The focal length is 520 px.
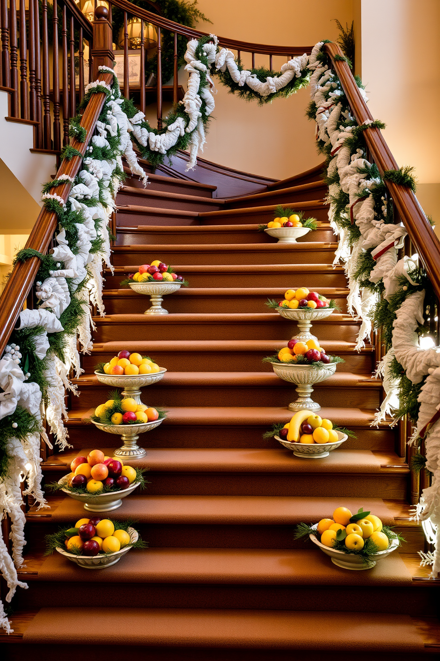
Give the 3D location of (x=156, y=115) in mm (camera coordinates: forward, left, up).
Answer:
(5797, 704, 2377)

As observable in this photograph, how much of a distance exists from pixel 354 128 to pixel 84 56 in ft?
15.4

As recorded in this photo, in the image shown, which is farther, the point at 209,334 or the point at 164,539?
the point at 209,334

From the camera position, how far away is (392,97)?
14.4 feet

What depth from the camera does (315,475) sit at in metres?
2.14

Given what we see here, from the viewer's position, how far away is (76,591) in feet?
6.07

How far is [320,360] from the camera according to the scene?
2312 millimetres

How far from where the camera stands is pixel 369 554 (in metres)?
1.74

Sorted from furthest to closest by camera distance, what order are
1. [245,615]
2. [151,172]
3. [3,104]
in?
[151,172], [3,104], [245,615]

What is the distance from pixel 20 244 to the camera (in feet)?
22.2

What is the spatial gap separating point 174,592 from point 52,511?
0.57 meters

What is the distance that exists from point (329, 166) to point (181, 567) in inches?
85.4

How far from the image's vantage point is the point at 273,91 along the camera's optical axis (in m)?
4.02

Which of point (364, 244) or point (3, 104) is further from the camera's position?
point (3, 104)

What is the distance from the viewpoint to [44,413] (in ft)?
6.68

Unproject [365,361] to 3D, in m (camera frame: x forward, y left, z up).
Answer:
(2.64, -0.73, -0.16)

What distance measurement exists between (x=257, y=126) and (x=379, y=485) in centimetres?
448

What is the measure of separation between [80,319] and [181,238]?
1481 millimetres

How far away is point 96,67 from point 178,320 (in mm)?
1744

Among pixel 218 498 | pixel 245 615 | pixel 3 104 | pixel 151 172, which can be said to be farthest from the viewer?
pixel 151 172

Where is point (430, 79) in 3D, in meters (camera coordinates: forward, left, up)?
(4.34, -1.74, 2.08)

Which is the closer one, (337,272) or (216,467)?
(216,467)

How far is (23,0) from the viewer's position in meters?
3.03
